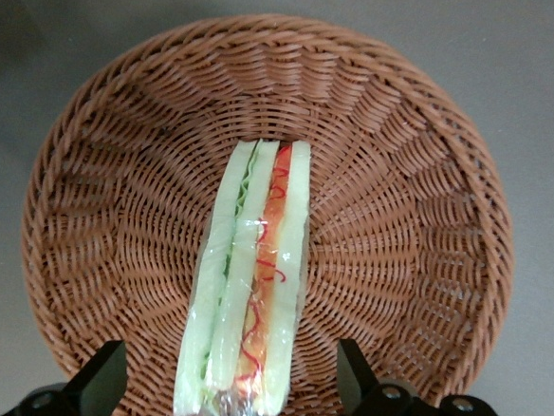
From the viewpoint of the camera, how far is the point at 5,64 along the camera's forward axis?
260mm

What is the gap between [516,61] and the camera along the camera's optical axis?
0.236m

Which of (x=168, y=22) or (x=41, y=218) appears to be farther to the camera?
(x=168, y=22)

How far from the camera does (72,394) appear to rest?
0.361ft

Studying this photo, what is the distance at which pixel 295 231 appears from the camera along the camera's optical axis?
187 millimetres

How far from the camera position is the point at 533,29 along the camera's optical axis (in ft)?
0.760

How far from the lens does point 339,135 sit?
0.782 feet

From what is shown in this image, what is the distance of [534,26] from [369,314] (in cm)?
21.7

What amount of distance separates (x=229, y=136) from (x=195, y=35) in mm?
66

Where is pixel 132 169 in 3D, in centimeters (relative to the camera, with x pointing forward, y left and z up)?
(25.2, 9.9, 2.6)

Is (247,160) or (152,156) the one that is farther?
(152,156)

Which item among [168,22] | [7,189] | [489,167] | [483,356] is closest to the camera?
[489,167]

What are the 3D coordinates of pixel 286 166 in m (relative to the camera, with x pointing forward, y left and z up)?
(0.211, -0.006, 0.024)

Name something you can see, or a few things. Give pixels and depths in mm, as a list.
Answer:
- sandwich [251,279]: 172 mm

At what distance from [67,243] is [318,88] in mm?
189

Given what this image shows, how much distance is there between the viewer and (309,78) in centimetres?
21.7

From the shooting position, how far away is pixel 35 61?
0.258m

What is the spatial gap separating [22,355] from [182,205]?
0.653ft
